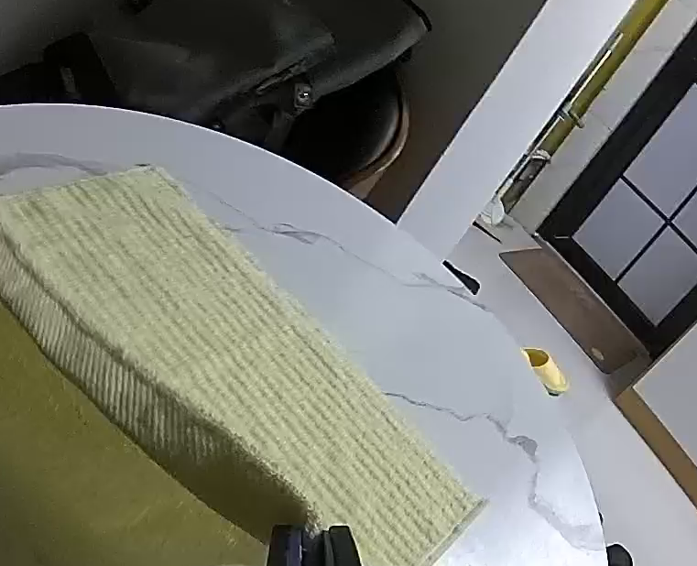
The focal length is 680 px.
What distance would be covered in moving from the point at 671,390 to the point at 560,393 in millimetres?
386

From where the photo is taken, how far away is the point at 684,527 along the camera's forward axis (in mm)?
1767

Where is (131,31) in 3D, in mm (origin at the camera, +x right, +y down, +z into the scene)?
(-291, -355, 861)

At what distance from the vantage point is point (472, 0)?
0.885 metres

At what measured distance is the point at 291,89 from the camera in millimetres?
834

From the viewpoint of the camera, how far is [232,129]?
32.97 inches

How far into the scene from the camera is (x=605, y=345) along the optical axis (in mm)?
2334

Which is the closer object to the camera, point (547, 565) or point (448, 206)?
point (547, 565)

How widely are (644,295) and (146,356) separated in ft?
8.152

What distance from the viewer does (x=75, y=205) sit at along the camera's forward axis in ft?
1.361

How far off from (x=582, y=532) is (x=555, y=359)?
1737 millimetres

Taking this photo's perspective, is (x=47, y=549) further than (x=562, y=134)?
No

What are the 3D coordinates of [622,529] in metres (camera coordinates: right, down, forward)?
(0.739, 0.632, 1.617)

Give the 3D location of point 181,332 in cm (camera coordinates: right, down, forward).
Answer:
(-9.4, 2.7, 37.5)

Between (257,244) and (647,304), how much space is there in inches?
92.55

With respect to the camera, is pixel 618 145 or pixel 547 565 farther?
pixel 618 145

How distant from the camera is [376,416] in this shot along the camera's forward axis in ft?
1.335

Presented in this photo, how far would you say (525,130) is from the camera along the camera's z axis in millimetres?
1086

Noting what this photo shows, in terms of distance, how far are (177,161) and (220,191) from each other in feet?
0.145

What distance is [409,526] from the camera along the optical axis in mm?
354

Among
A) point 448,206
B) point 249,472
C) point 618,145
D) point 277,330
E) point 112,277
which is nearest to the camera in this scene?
point 249,472

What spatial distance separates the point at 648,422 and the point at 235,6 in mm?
1786

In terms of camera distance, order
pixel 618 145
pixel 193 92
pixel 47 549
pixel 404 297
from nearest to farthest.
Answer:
pixel 47 549 → pixel 404 297 → pixel 193 92 → pixel 618 145
